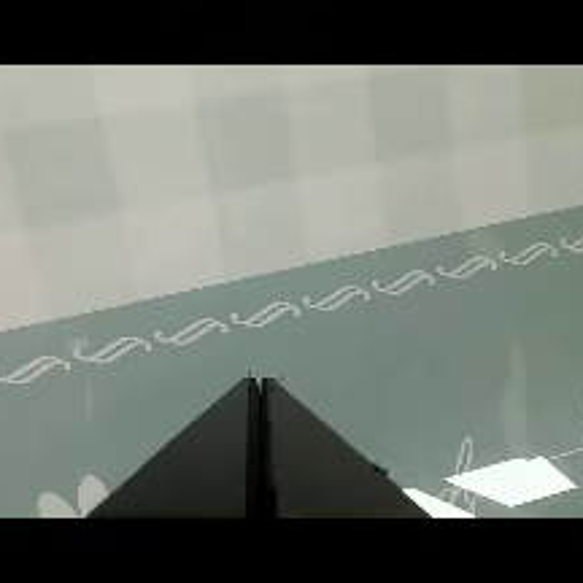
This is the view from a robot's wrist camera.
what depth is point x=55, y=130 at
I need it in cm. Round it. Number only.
26
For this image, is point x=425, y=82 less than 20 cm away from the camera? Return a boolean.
False
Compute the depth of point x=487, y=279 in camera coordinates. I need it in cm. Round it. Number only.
33
